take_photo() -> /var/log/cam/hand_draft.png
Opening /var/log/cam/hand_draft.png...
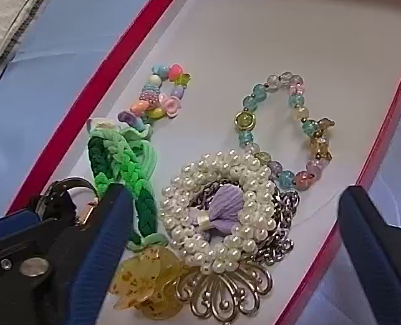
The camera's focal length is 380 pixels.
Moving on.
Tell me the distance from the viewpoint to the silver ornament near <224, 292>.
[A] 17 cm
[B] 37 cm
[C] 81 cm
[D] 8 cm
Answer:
A
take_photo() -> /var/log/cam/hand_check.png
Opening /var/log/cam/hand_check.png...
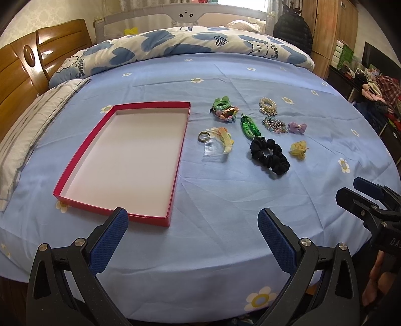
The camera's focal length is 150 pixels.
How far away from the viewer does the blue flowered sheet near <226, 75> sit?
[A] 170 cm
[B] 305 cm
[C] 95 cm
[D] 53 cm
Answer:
D
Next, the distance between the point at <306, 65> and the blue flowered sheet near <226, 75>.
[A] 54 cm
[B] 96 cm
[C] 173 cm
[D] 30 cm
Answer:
B
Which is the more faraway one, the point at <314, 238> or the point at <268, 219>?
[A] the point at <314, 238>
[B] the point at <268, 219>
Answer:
A
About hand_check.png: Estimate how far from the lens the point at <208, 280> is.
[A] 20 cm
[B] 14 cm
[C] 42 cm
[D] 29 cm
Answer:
B
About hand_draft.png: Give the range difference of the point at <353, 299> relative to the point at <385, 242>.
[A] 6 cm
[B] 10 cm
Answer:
A
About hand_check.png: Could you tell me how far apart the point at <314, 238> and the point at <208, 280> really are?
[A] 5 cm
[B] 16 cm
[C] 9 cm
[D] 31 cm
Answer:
B
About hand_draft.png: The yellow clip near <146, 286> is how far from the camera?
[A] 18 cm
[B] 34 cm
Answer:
A
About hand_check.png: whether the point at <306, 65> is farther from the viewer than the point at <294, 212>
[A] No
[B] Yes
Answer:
B
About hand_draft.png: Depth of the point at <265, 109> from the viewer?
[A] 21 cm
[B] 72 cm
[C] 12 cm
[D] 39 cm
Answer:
A
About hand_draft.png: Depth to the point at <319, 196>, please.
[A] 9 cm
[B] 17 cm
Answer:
B
